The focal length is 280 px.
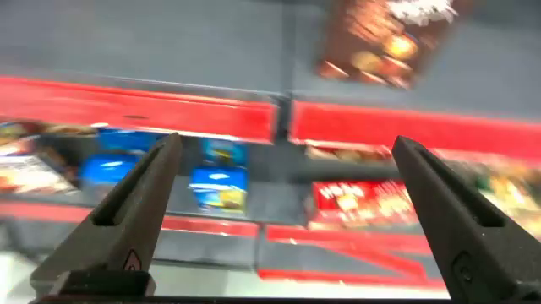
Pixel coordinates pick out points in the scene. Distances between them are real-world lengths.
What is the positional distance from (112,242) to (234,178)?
0.453 metres

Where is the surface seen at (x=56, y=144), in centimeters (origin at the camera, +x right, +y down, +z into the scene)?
(-49.2, -1.5, 63.2)

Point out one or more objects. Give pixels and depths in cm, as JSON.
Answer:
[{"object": "red pack", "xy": [363, 203], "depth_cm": 53.8}]

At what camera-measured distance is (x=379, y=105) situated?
25.3cm

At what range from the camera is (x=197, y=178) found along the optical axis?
518mm

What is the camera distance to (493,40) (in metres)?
0.311

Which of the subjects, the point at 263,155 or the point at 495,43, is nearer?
the point at 495,43

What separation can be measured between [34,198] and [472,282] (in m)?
0.795

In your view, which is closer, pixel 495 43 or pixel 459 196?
pixel 459 196

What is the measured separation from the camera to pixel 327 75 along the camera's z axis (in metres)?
0.257

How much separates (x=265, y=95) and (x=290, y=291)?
87.9 centimetres

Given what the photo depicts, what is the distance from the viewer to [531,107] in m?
0.264

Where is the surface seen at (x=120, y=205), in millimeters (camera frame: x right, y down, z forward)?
(-45, 17, 83)

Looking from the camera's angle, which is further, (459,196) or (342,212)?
(342,212)

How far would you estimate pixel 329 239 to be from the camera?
0.633 m

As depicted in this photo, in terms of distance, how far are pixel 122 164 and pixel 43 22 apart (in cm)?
29.6

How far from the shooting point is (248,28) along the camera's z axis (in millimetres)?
296

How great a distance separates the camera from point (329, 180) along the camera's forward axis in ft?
2.201
